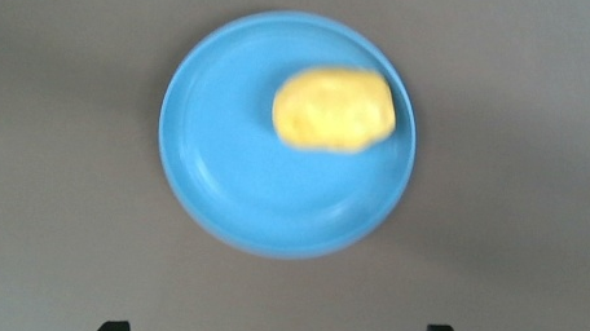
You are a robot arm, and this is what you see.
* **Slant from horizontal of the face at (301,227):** 20°
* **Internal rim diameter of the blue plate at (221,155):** 19 cm
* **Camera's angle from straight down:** 22°
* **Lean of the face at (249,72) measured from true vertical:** 87°
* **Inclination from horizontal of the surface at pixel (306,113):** 12°
